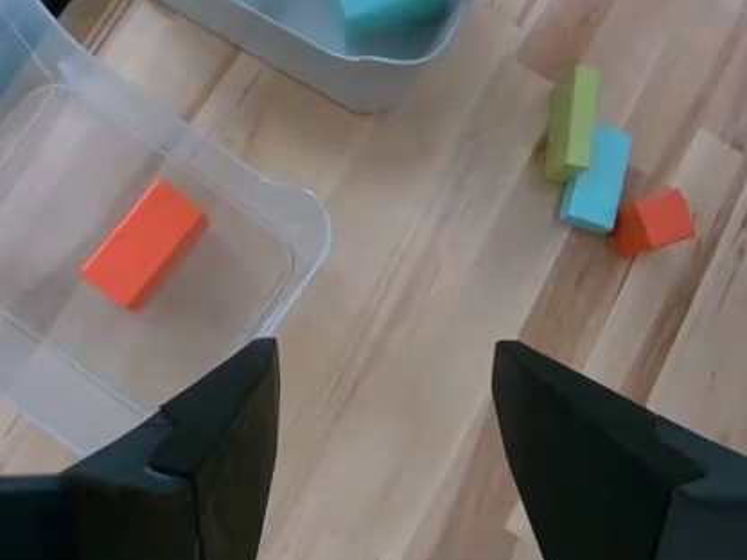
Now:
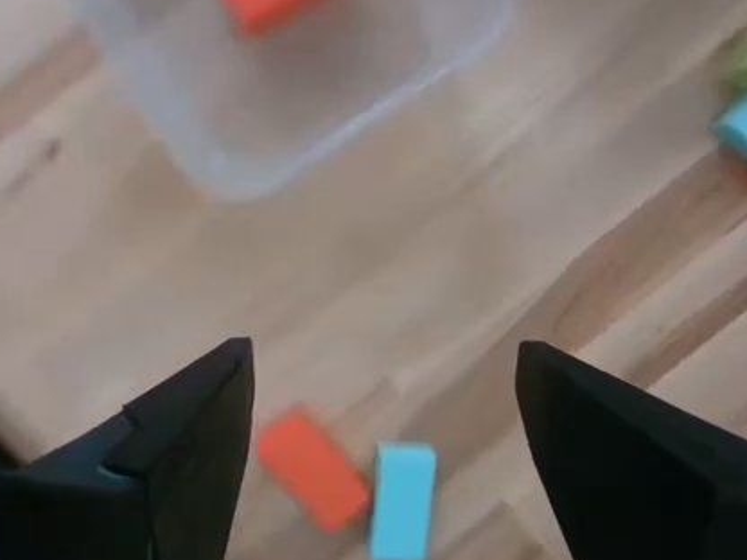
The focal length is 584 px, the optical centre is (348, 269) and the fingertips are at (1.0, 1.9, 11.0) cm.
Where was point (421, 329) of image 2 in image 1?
[388, 499]
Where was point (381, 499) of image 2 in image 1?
out of view
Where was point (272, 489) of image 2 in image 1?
out of view
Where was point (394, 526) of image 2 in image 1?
out of view
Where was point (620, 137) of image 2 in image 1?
[490, 256]
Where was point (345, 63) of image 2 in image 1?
[229, 295]
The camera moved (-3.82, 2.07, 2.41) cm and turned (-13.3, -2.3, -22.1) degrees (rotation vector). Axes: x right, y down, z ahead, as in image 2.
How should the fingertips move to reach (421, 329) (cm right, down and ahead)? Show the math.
In image 1: (388, 499)
Lens distortion: small
Corrected for the turn = (388, 499) rotated by (13.3, 2.3, 22.1) degrees = (349, 359)
Parallax in x = 349 - 421 = -72 px
Pixels from centre = 349 - 348 = 1 px
Depth = (focal length · move right - pixels from centre · move ahead) / parallax = (584 · (-3.82) - 1 · 2.41) / (-72) = (-2230.88 - 2.41) / (-72) = -2233.29 / (-72) = 31.0 cm
Right of the camera = (x - centre x) · depth / focal length = (421 - 348) · 31.0 / 584 = 3.9 cm
Down from the camera = (y - centre y) · depth / focal length = (329 - 269) · 31.0 / 584 = 3.2 cm
Offset = (right, down, depth) - fingertips = (3.9, 3.2, 31.0) - (1.0, 1.9, 11.0) = (2.9, 1.3, 20.0) cm
Is that point where the fingertips would close? no
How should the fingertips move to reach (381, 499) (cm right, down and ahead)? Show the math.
In image 1: out of view, so can't triangulate
Depth ≈ 30.4 cm
Right of the camera = (x - centre x) · depth / focal length = (381 - 348) · 30.4 / 584 = 1.7 cm
Down from the camera = (y - centre y) · depth / focal length = (499 - 269) · 30.4 / 584 = 12.0 cm
Offset = (right, down, depth) - fingertips = (1.7, 12.0, 30.4) - (1.0, 1.9, 11.0) = (0.7, 10.1, 19.4) cm
Is that point where the fingertips would close? no
